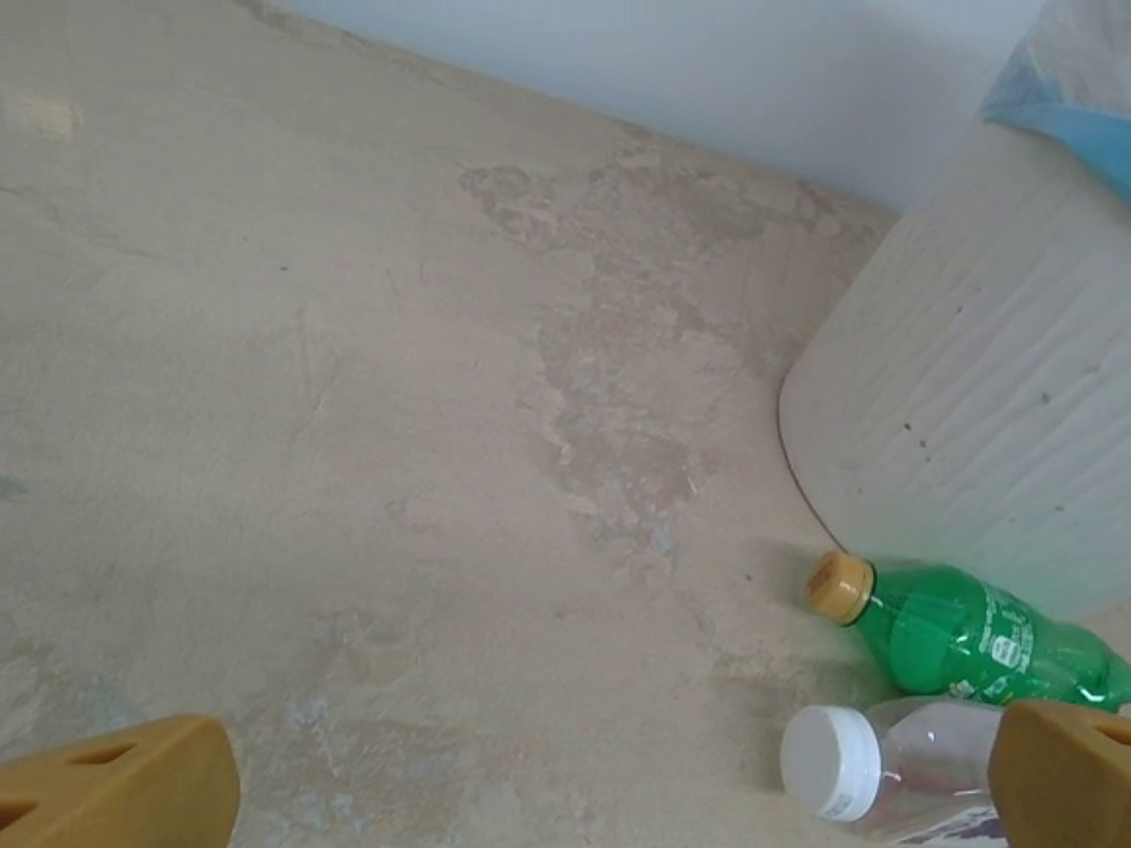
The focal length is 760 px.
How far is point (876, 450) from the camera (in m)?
0.375
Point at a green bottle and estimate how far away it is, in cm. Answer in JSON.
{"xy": [944, 634], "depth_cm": 33.2}
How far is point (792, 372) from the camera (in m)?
0.467
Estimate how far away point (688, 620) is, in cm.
34.2
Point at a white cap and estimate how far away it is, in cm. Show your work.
Pixel: (831, 751)
Edges: (831, 708), (831, 819)
Span in pixels = 819 - 708 = 111 px
Physical span ≈ 3.8 cm
Distance = focal length * physical span / span in pixels = 760 * 3.8 / 111 = 26.0 cm
